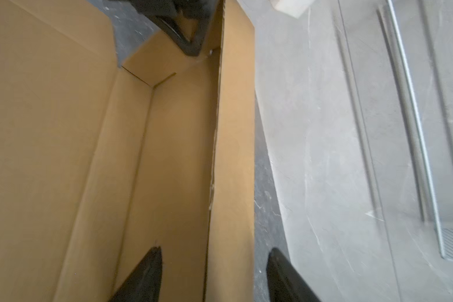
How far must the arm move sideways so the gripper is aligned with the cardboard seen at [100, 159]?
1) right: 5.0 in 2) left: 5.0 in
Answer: 2
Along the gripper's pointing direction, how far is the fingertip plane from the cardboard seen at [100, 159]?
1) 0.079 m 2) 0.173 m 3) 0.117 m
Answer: 3
